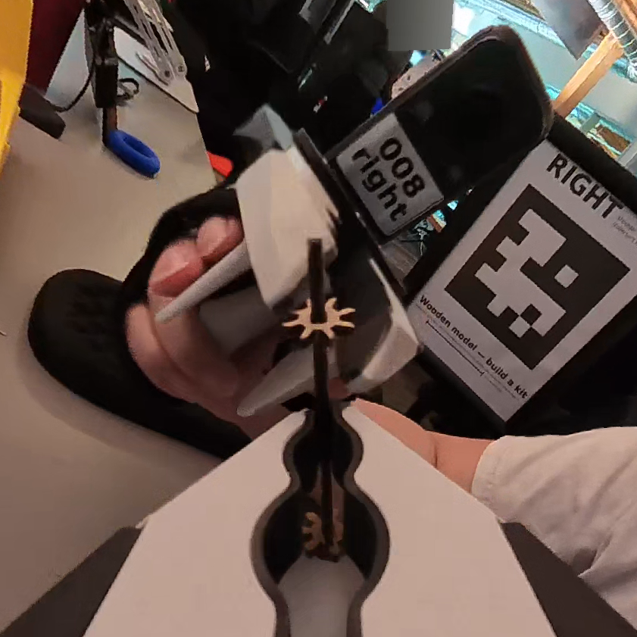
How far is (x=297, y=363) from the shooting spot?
196 mm

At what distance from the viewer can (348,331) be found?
13.1 centimetres

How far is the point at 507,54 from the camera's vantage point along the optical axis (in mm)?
244

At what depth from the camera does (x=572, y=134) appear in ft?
2.383

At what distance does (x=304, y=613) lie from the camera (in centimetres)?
30.6

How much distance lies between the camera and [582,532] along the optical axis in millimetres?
361

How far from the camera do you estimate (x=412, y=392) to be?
164.4 centimetres

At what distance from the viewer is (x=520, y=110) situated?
250mm

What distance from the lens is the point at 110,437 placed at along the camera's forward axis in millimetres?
329
